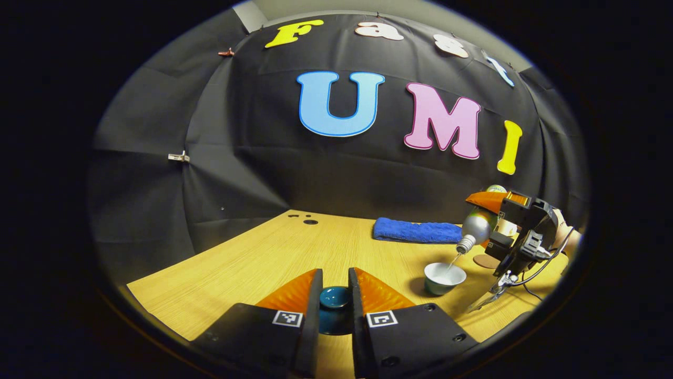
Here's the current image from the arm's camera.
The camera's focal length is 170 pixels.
How far is it from the wooden tabletop at column 263, row 263 over to the teacup lid at column 334, row 297? [cm]
roughly 25.2 cm
Taking 12 cm as the threshold, is the open teacup at column 445, row 277 beyond it from the camera? (Y/N)
Y
the depth at the blue towel at column 415, row 231? [cm]
roughly 53.6 cm
In this image, is the spot at pixel column 273, row 155 over 100 cm away from the camera? (Y/N)
N
ok so the teacup lid at column 334, row 297 and the spot at pixel column 368, row 302, which one is further away from the camera in this shot
the teacup lid at column 334, row 297
How far is the wooden tabletop at column 263, row 263 from where the picture was taken? [cm]
roughly 28.9 cm
For this image, determine the depth of the spot at pixel column 346, row 241. [cm]
roughly 49.6 cm
I need the actual distance from the spot at pixel column 436, row 197 to the spot at pixel column 273, row 155, not the on-screen one. [cm]
roughly 71.8 cm
